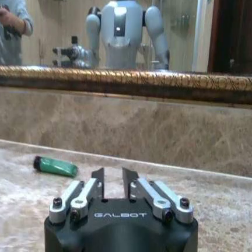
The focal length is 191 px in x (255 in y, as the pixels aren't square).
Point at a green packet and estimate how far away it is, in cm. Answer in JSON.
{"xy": [55, 167], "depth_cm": 43.2}
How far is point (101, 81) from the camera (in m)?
0.49
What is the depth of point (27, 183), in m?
0.40
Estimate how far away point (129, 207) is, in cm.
13.2
